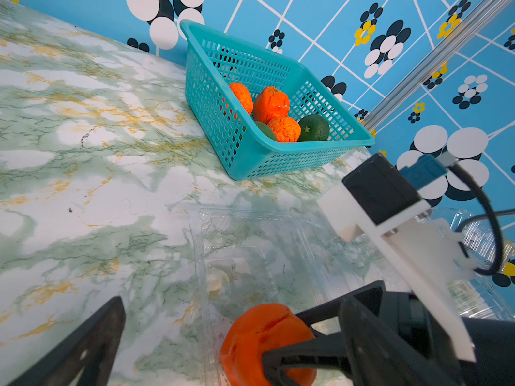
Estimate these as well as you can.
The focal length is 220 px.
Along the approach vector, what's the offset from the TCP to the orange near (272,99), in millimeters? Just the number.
399
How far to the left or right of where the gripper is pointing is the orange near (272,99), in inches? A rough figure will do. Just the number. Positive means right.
4
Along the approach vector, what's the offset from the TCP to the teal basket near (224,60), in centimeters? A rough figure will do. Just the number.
43
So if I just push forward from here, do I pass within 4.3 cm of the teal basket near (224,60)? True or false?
False.
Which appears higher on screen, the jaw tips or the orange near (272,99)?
The orange near (272,99).
